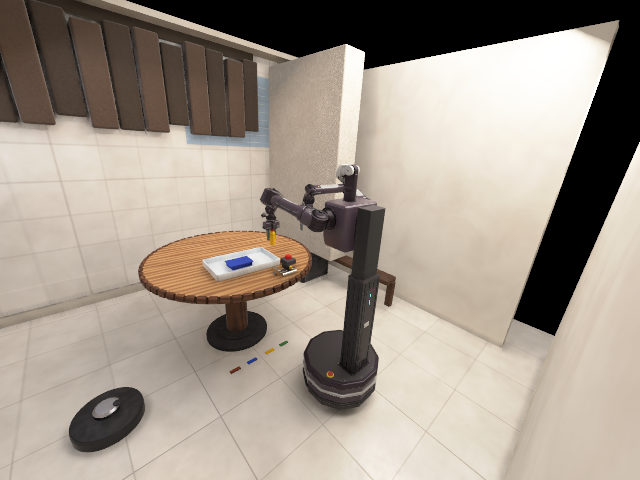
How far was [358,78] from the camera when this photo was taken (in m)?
2.55

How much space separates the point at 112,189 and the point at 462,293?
348.6cm

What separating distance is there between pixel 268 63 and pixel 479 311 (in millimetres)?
3578

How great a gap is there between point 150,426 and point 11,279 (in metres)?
1.90

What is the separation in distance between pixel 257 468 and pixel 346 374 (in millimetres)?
670

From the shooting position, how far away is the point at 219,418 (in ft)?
5.31

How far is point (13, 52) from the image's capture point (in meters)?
1.84

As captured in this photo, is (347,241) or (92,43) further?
(92,43)

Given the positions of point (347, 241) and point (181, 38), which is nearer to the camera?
point (347, 241)

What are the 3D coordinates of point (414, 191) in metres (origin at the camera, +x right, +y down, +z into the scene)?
(0.957, -0.491, 2.659)

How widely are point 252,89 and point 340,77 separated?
3.927ft

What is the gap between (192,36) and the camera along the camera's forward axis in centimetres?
255.5

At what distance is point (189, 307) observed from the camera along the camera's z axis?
104.80 inches

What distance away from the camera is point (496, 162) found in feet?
6.91

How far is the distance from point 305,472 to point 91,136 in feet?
9.91

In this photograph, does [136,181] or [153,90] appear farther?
[136,181]

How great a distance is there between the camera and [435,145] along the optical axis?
242.4cm

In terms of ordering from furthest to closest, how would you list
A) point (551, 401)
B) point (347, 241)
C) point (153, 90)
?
1. point (153, 90)
2. point (347, 241)
3. point (551, 401)

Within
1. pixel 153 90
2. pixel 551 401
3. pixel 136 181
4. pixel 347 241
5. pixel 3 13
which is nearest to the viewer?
pixel 551 401

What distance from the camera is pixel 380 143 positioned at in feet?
9.30

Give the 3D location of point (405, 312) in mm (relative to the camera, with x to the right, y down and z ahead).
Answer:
(907, 769, 2786)

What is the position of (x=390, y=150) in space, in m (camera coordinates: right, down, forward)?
(0.742, -0.942, 2.765)

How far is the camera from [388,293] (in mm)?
2822
